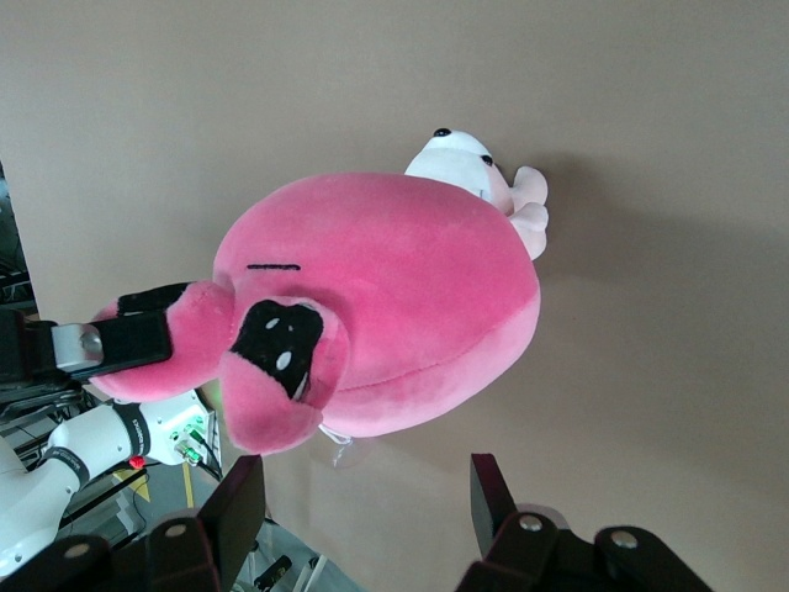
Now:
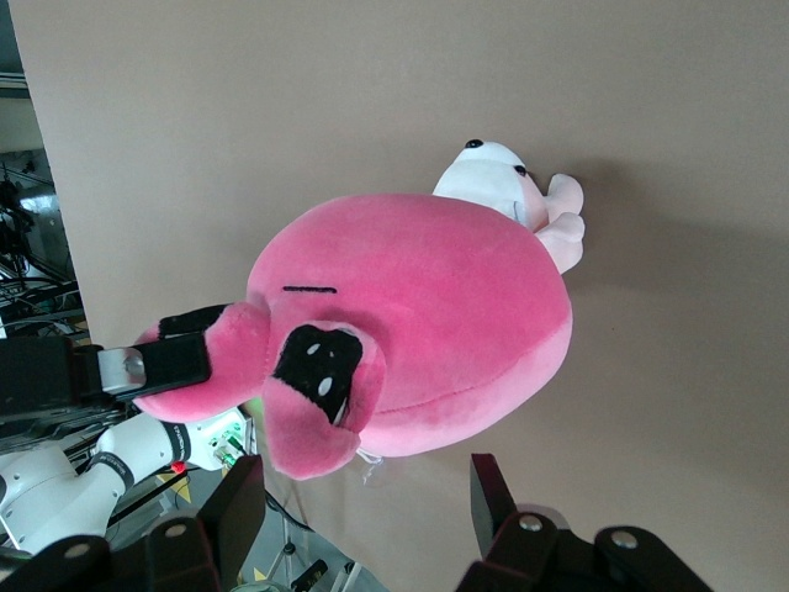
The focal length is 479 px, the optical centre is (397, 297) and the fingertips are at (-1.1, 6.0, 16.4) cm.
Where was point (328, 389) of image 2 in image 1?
[287, 363]
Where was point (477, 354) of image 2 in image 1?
[442, 330]
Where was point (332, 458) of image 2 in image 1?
[291, 433]
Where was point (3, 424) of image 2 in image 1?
out of view
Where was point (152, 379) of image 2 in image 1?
[110, 356]
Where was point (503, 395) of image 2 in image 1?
[470, 372]
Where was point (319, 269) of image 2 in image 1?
[284, 246]
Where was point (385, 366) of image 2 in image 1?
[347, 342]
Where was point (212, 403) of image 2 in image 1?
[173, 383]
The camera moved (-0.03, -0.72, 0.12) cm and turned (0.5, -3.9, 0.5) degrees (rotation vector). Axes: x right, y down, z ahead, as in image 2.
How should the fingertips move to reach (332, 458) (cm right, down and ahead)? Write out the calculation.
In image 1: (291, 433)
Lens distortion: small
Without the rotation = (291, 433) rotated by (-0.5, 3.9, -0.5) degrees = (326, 437)
Parallax in y = 437 − 458 = -21 px
Pixels from centre = 437 − 297 = 140 px
Depth = (focal length × move down − pixels from centre × move ahead) ÷ parallax = (479 × (-0.72) − 140 × 0.12) ÷ (-21) = (-344.88 − 16.8) ÷ (-21) = -361.68 ÷ (-21) = 17.2 cm
Right of the camera = (x − centre x) × depth ÷ focal length = (332 − 397) × 17.2 ÷ 479 = -2.3 cm
Down from the camera = (y − centre y) × depth ÷ focal length = (458 − 297) × 17.2 ÷ 479 = 5.8 cm
Offset = (right, down, depth) − fingertips = (-2.3, 5.8, 17.2) − (-1.1, 6.0, 16.4) = (-1.2, -0.2, 0.8) cm
Is that point where the fingertips would close? maybe
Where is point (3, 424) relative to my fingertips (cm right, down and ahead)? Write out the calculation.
In image 1: out of view, so can't triangulate
Depth ≈ 16.5 cm
Right of the camera ≈ -13.8 cm
Down from the camera ≈ 4.4 cm
Offset = (right, down, depth) − fingertips = (-13.8, 4.4, 16.5) − (-1.1, 6.0, 16.4) = (-12.7, -1.6, 0.1) cm
Is that point where the fingertips would close? no
